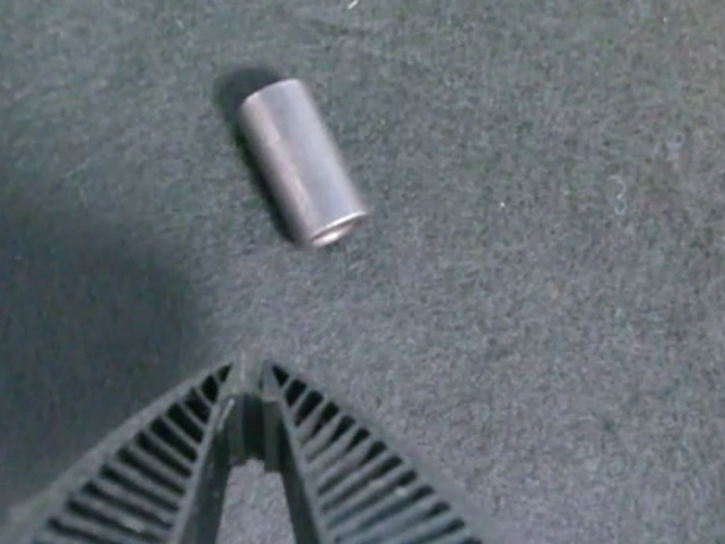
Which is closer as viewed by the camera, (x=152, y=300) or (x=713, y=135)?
(x=152, y=300)

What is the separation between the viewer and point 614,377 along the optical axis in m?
0.163

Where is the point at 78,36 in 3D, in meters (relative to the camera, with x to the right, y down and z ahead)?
(-0.062, -0.051, 0.152)

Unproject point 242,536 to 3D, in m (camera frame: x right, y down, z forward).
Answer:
(-0.024, 0.053, 0.140)

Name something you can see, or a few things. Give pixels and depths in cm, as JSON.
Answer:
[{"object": "grey sleeve", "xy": [300, 182], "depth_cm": 14.3}]

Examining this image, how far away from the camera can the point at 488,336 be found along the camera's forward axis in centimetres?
15.9

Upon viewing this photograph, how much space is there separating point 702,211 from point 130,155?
0.442 ft

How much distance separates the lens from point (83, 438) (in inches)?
5.32

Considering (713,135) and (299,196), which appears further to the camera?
(713,135)

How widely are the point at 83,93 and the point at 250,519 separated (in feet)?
0.314

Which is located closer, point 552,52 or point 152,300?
point 152,300

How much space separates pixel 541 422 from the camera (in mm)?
157

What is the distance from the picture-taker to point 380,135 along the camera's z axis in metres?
0.163

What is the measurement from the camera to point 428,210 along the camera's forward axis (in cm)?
16.2

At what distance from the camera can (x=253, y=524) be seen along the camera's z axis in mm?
141

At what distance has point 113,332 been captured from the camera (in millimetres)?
140

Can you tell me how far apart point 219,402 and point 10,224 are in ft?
0.205

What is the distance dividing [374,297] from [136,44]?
0.250 feet
